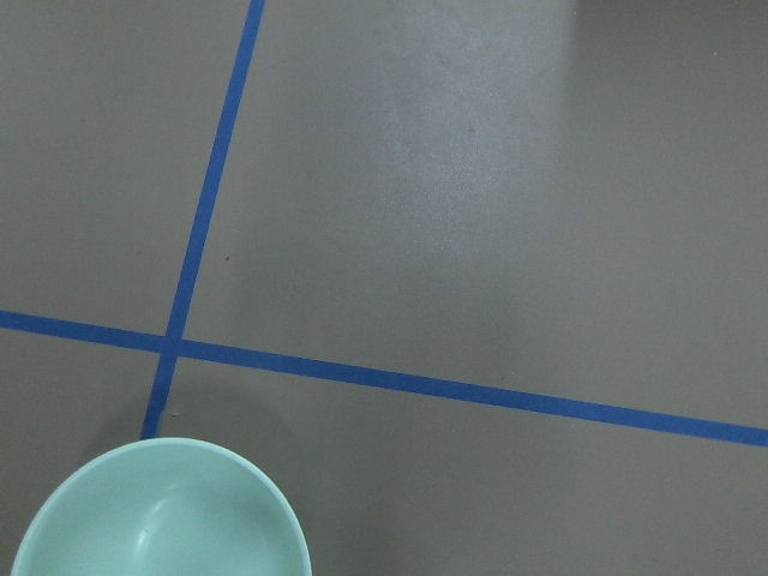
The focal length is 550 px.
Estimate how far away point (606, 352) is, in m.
0.33
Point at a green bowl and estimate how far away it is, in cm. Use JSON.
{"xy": [161, 507], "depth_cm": 29.8}
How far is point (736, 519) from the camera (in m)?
0.32
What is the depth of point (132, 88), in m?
0.36
